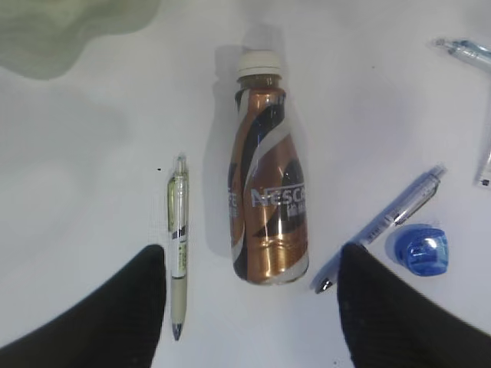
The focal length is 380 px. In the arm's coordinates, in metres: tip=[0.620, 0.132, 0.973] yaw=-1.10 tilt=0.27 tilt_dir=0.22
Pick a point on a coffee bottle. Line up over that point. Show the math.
Coffee bottle: at (267, 207)
Spot straight below the gripper: (235, 195)
Gap right in the picture ≈ 0.021 m
Gap up in the picture ≈ -0.006 m
Picture right, in the arm's axes = (cos(yaw), sin(yaw)) = (cos(-1.10), sin(-1.10)) = (0.454, -0.891)
Picture up, in the arm's axes = (-sin(yaw), cos(yaw)) = (0.891, 0.454)
Move = gap right · picture right + gap up · picture up = 0.021 · (0.454, -0.891) + (-0.006) · (0.891, 0.454) = (0.004, -0.021) m
New position = tip + move = (0.620, 0.132) + (0.004, -0.021) = (0.624, 0.111) m
Distance to move = √(0.004² + (-0.021)²) = 0.021 m
Lined up before the move (within 0.02 m)? 0.021 ≥ 0.02, so no
